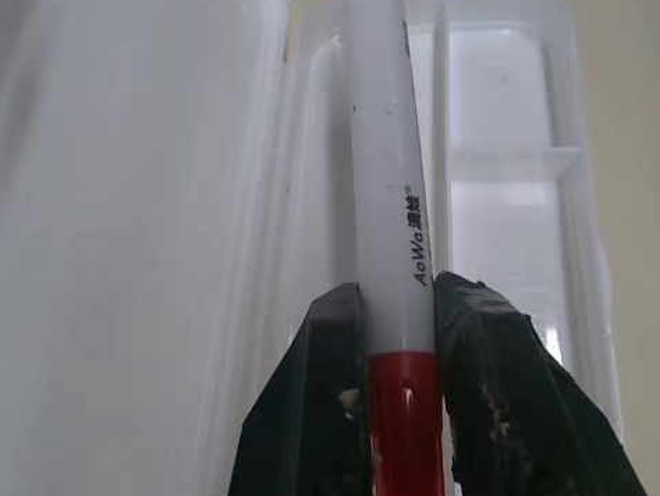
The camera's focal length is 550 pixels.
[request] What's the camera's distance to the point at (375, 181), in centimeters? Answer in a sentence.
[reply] The depth of the point at (375, 181) is 10.2 centimeters.
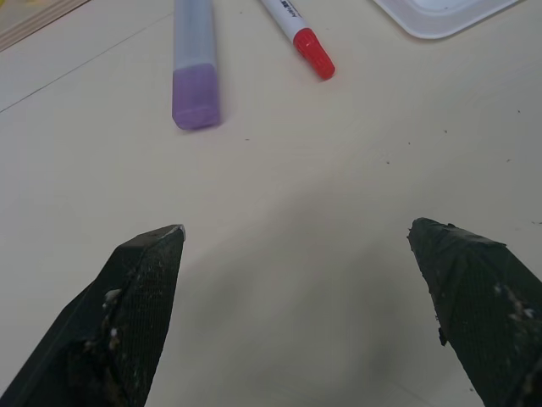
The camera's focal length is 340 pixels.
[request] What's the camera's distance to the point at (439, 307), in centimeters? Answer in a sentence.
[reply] The depth of the point at (439, 307) is 8.6 centimeters.
